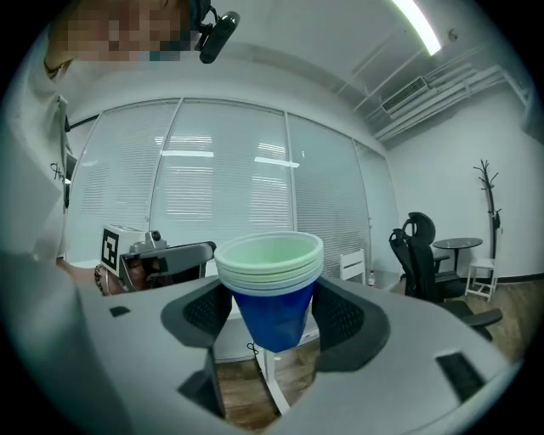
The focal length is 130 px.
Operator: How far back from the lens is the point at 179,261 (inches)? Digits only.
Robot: 5.5
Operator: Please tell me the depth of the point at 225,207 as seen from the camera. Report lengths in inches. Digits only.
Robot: 35.1
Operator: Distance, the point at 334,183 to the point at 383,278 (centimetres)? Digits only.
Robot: 159.4
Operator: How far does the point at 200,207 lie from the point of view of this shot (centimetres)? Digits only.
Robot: 83.2
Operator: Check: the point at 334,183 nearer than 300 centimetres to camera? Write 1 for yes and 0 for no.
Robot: 1
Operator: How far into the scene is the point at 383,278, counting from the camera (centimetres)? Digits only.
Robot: 140.5
